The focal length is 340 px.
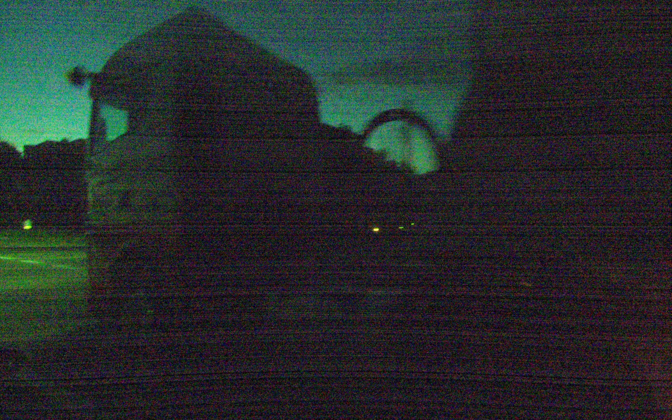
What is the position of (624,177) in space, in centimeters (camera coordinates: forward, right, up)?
(208, 175, 23)

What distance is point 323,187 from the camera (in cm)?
433

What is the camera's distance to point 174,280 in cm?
329

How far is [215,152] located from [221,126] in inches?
8.5

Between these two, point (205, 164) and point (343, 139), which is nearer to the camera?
point (205, 164)

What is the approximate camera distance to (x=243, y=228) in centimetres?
305

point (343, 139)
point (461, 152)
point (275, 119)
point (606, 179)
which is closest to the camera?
point (606, 179)

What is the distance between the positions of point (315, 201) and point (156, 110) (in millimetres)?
1860

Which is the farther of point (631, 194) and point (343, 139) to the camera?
point (343, 139)

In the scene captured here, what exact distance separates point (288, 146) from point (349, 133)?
4.98 feet

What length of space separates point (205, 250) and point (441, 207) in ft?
7.16

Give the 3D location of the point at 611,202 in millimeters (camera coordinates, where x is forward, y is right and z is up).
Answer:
(2128, 1701, 84)

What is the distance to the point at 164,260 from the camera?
3.72m

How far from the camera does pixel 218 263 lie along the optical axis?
2.93 metres

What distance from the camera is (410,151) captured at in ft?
10.7

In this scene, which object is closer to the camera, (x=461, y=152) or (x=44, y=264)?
(x=461, y=152)

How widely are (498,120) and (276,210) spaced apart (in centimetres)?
228

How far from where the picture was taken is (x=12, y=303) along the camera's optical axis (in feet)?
21.5

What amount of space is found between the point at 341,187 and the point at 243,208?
182cm

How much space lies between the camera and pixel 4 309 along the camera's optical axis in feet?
20.2

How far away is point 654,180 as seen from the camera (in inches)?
75.3

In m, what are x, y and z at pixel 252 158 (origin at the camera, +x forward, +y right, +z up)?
(3.13, -0.76, 0.51)

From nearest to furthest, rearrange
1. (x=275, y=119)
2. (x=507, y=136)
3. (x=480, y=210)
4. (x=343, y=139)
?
(x=507, y=136) → (x=480, y=210) → (x=275, y=119) → (x=343, y=139)
